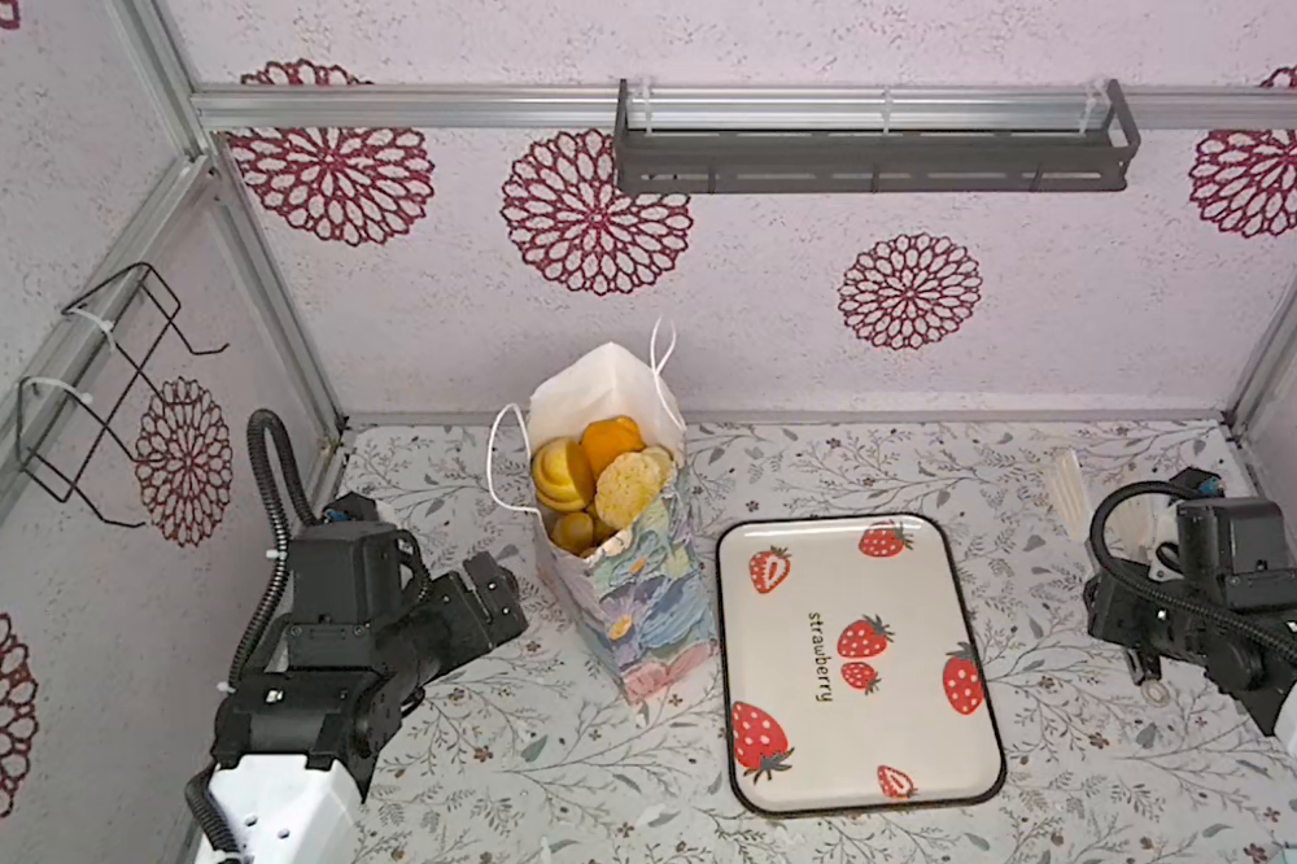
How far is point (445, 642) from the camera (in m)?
0.69
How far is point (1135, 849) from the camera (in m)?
0.89
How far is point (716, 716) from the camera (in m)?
0.98
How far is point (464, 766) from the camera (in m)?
0.94
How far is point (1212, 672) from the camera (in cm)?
60.8
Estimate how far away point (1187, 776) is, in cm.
93.8
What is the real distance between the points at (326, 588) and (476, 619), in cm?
14.0
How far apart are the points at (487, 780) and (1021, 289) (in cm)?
81.0
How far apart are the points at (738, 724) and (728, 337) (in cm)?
49.1
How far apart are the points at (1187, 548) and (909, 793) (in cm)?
38.8
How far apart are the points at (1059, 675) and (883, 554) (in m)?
0.23
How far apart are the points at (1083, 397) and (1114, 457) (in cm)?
11.1
